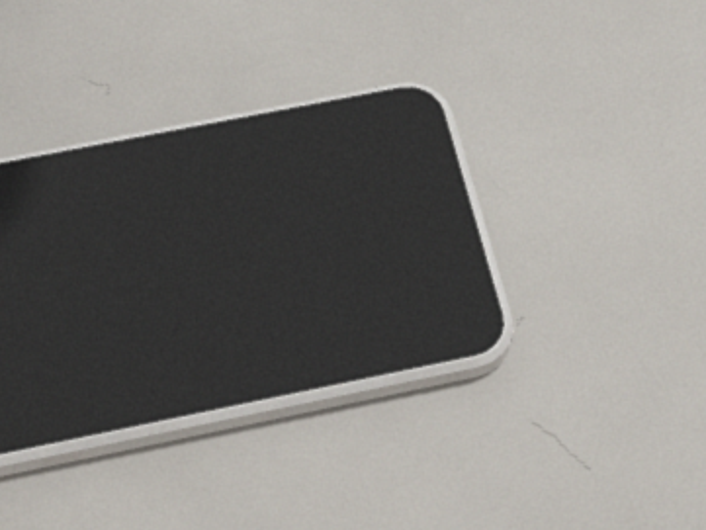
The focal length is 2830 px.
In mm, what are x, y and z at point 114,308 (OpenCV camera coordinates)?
(-51, 9, 615)

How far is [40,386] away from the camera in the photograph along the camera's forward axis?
606 millimetres

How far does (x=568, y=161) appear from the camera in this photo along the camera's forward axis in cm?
64.3

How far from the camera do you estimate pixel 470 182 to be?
63.2 cm

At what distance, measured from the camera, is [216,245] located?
0.62m

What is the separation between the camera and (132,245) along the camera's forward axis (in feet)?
2.04

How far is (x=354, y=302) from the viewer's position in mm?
616

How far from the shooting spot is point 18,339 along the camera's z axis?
0.61m

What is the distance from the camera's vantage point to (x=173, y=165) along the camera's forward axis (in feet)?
2.07

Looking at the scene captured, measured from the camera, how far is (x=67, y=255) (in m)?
0.62
